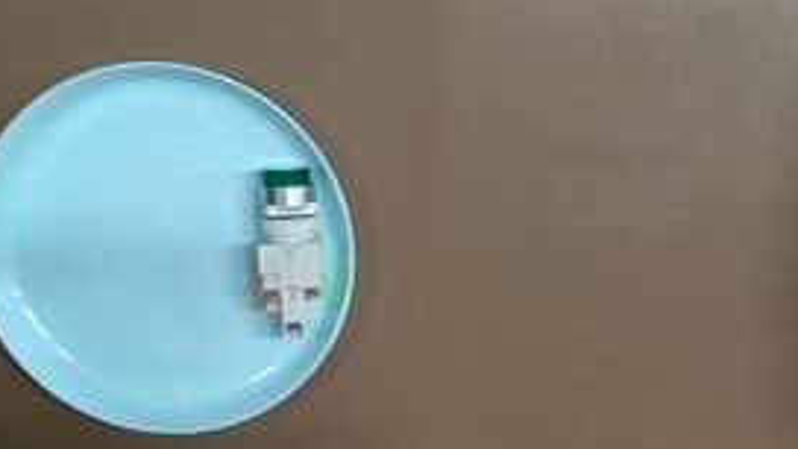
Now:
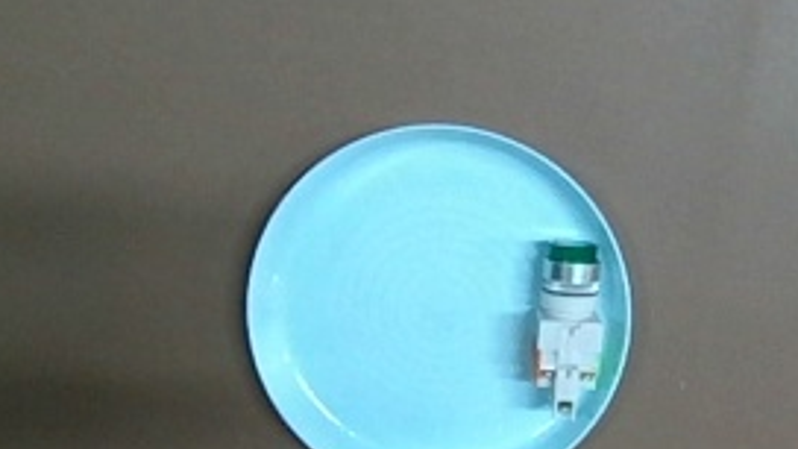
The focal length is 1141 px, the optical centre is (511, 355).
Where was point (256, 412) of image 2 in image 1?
[0, 368]
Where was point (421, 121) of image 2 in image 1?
[119, 62]
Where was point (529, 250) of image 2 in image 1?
[247, 181]
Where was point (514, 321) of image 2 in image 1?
[243, 252]
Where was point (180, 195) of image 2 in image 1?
out of view
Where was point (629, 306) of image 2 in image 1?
[349, 224]
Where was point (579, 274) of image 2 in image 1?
[293, 197]
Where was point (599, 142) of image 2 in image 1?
[304, 68]
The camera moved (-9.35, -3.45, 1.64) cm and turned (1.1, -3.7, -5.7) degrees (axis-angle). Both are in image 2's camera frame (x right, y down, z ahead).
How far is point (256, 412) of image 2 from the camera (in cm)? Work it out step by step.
Match in image 1: (0, 368)
Lens distortion: small
Without the rotation = (0, 368) rotated by (-1.1, 3.7, 5.7) degrees = (86, 343)
Disparity in x = 86 - 256 = -170 px
Pixels from centre = 86 - 511 = -425 px
Depth = (focal length * move right - pixels from centre * move ahead) / disparity = (1141 * (-9.35) - (-425) * 1.64) / (-170) = (-10668.35 - (-697)) / (-170) = -9971.35 / (-170) = 58.7 cm
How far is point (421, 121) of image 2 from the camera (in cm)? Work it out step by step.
Match in image 1: (119, 62)
Lens distortion: small
Without the rotation = (119, 62) rotated by (-1.1, 3.7, 5.7) degrees = (230, 58)
Disparity in x = 230 - 421 = -191 px
Pixels from centre = 230 - 511 = -281 px
Depth = (focal length * move right - pixels from centre * move ahead) / disparity = (1141 * (-9.35) - (-281) * 1.64) / (-191) = (-10668.35 - (-460.84)) / (-191) = -10207.51 / (-191) = 53.4 cm
